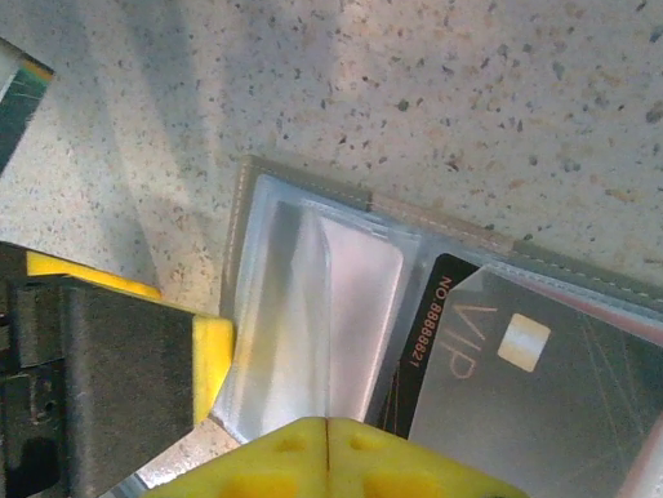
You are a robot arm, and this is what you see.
Question: Estimate the real-world distance between point (217, 52) and point (277, 244). In mm, please. A rough figure will do. Spell it out.
Answer: Ninety-one millimetres

Question: Guess how far point (293, 281) is from the lens. In mm, please. A rough figure will do. Spell it out.
Answer: One hundred fifty-nine millimetres

Question: How far is point (277, 244) from me, looking through this camera? In mm, please. A rough figure will do. Spell it out.
Answer: One hundred sixty-five millimetres

Question: I'd like to know the distance between point (244, 404) and point (641, 205). In mm, please. A rough figure will do. Spell it out.
Answer: One hundred thirty-five millimetres

Question: Can you tell how far point (244, 404) is from the camera? In mm, please. A rough figure will do. Spell it out.
Answer: One hundred seventy-seven millimetres

Question: Report the depth value at point (610, 230). In mm, please. A rough figure will do. Spell it out.
Answer: One hundred ten millimetres

Question: Depth check: which is nearer the camera, point (217, 52) or point (641, 205)?
Answer: Point (641, 205)

Question: I want to know how far point (548, 70) is from the camera. In mm, please. A rough figure will do. Spell it out.
Answer: One hundred nineteen millimetres

